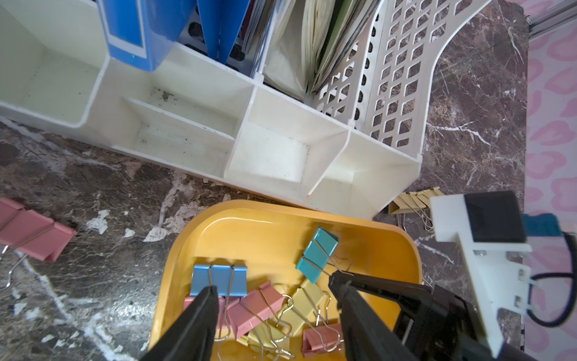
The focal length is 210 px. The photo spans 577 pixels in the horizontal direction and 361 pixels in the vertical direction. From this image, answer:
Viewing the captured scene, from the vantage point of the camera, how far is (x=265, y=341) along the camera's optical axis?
206 millimetres

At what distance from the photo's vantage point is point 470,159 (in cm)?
37.9

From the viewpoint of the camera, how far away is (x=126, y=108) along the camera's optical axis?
141 millimetres

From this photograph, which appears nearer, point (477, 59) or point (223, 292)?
point (223, 292)

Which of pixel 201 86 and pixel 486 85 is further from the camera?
pixel 486 85

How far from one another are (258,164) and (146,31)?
0.127 m

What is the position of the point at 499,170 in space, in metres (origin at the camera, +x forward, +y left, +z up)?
(0.412, -0.396, 0.018)

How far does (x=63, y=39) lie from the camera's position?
13.8 cm

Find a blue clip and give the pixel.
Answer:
(218, 280)

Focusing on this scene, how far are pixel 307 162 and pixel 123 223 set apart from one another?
0.179 metres

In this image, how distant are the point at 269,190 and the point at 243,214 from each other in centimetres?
4.1

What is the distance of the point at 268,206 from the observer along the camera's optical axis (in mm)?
163

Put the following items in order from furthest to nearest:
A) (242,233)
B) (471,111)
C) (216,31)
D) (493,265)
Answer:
(471,111) > (242,233) > (216,31) > (493,265)

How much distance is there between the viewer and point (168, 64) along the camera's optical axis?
140 millimetres

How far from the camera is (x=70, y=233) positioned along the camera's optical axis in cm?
15.7

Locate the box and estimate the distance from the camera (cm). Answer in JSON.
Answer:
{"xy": [181, 252], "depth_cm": 14.4}

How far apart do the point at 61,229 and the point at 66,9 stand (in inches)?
5.69

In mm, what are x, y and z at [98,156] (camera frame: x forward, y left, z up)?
(172, 165, 20)

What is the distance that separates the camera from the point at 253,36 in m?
0.199

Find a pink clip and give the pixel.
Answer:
(30, 232)
